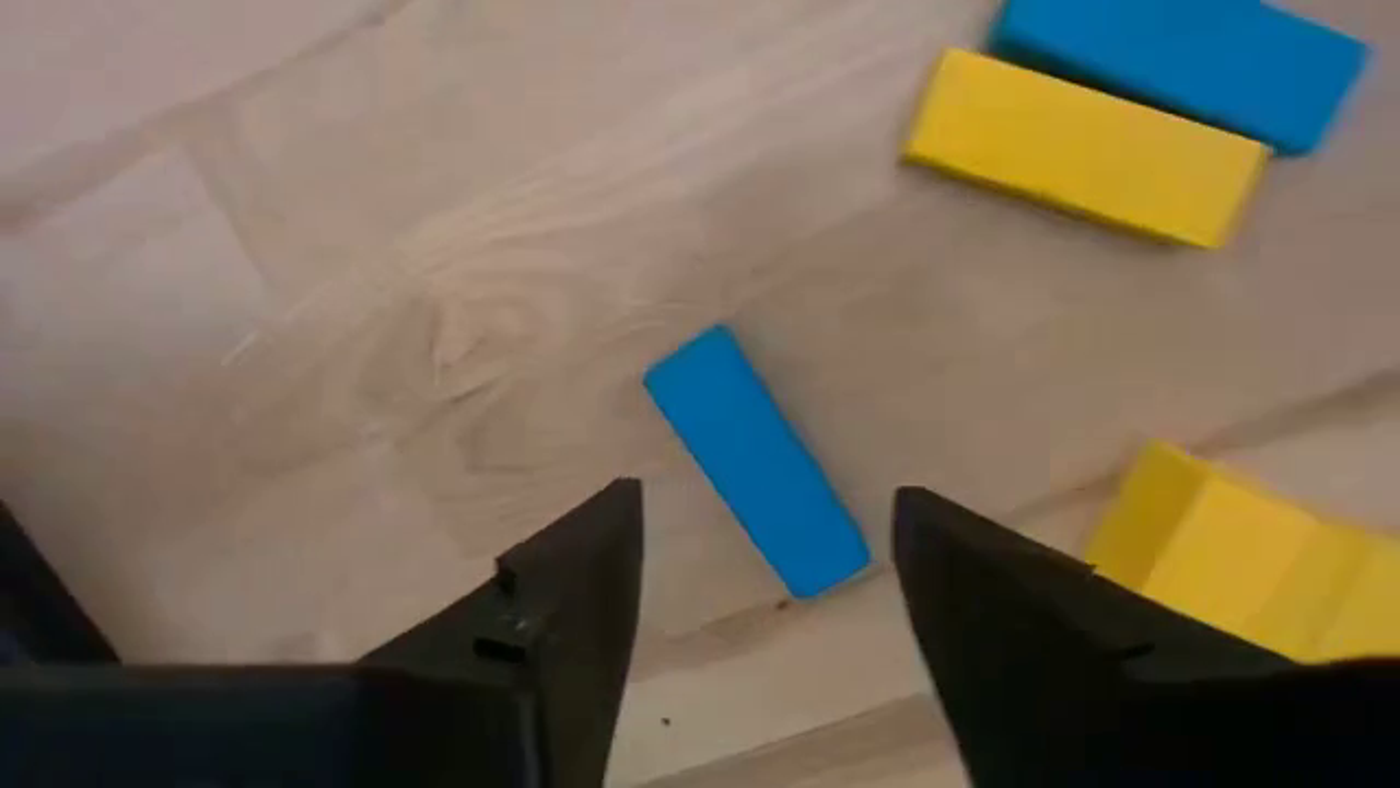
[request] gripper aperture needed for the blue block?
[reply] 2.6 cm
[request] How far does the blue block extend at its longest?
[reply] 7.7 cm
